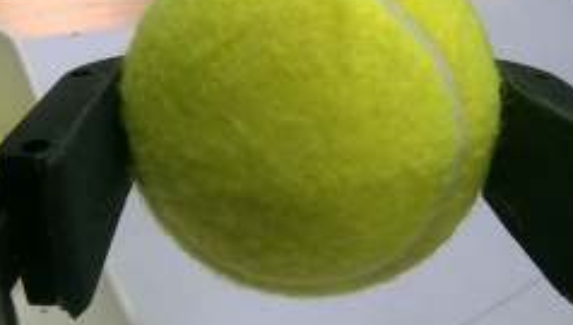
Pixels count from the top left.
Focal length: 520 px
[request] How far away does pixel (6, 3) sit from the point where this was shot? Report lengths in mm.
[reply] About 413mm.
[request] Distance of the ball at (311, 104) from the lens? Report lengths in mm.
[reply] About 62mm.
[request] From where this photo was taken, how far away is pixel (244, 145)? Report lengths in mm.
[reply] About 65mm.
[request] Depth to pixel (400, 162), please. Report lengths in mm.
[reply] About 64mm.
